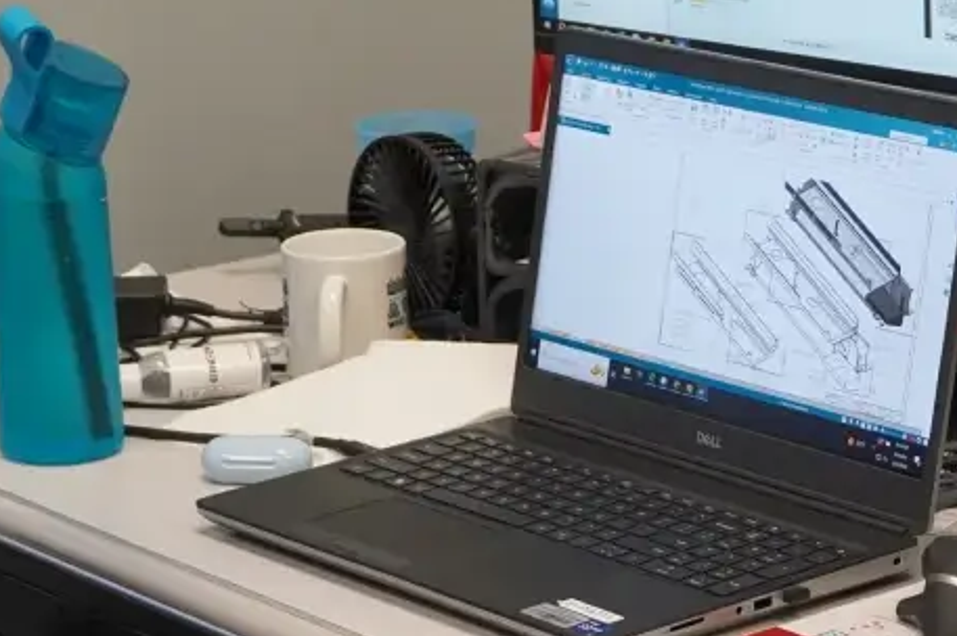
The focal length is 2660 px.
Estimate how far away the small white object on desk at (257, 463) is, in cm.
172.0
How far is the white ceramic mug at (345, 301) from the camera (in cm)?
194.2
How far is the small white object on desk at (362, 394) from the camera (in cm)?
184.4
